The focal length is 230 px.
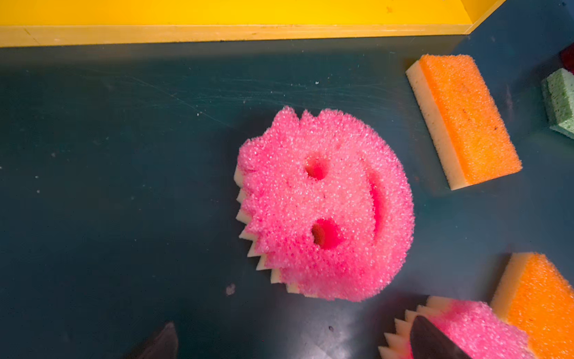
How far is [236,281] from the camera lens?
0.132 meters

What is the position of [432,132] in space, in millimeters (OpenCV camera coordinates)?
(131, -39, 210)

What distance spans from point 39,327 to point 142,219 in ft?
0.195

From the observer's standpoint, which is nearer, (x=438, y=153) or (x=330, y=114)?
(x=330, y=114)

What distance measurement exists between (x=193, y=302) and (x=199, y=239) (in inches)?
1.24

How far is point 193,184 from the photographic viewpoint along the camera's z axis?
0.467ft

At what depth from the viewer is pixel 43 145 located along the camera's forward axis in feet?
0.419

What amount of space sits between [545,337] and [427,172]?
0.138m

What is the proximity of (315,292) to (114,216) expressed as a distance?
113 mm

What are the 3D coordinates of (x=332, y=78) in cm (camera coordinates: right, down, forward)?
(3.8, -7.8, 19.8)

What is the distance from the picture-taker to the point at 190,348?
0.385 feet

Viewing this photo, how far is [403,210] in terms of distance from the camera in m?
0.133

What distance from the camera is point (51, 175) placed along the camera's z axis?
124 millimetres

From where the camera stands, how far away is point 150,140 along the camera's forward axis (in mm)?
143

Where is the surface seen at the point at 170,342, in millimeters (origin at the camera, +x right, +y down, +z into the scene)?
(-43, 57, 84)

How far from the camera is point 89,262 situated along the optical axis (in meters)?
0.117

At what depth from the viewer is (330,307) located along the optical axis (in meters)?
0.143

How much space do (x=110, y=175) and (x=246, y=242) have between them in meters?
0.083

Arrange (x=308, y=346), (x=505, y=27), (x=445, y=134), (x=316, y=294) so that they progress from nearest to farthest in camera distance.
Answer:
(x=316, y=294) → (x=308, y=346) → (x=445, y=134) → (x=505, y=27)

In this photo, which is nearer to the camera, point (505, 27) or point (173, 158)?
point (173, 158)

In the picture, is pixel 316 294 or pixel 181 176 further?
pixel 181 176

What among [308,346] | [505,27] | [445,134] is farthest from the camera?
[505,27]

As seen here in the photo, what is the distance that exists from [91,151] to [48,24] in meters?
0.070
